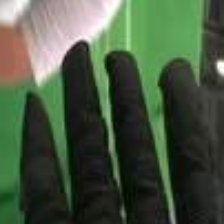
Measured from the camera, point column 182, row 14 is 119.7 cm away.
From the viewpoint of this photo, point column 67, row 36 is 60.6 cm away.
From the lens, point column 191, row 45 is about 120.8 cm away.
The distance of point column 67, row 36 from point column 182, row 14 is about 75.3 cm.
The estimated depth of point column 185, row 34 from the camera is 120.2 cm.
